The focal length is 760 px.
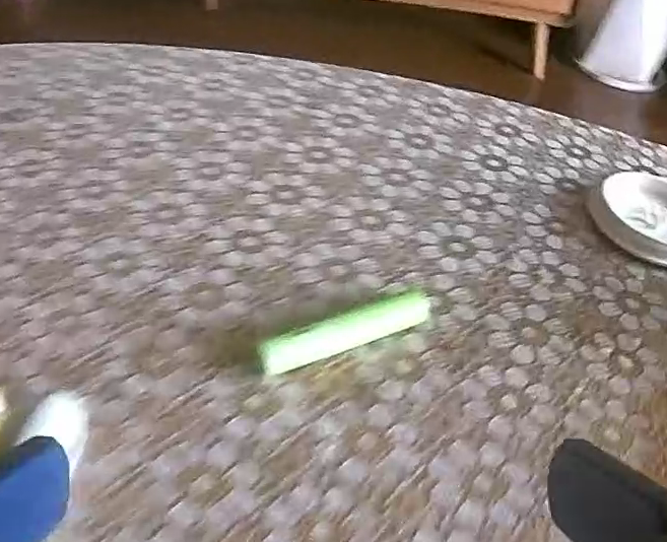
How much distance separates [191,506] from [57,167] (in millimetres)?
238

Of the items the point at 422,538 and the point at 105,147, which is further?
the point at 105,147

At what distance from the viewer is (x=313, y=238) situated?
39.1cm

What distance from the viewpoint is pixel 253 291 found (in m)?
0.357

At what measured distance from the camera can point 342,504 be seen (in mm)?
275

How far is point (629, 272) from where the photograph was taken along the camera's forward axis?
391mm

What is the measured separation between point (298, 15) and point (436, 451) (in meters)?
1.636

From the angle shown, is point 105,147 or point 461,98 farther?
point 461,98

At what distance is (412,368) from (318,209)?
0.117 meters

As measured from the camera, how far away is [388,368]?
328 millimetres

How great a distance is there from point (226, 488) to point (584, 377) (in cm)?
16.9

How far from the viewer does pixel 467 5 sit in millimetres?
1526

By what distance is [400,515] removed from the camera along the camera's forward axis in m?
0.273

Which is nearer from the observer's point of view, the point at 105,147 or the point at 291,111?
the point at 105,147

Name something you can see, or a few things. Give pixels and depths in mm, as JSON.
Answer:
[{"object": "green tube", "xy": [344, 331], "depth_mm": 323}]

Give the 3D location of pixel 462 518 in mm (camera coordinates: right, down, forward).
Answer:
(49, 94, 275)

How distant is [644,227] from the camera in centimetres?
41.4

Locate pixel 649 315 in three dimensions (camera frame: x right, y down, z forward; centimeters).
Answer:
(16.3, 2.3, 36.7)
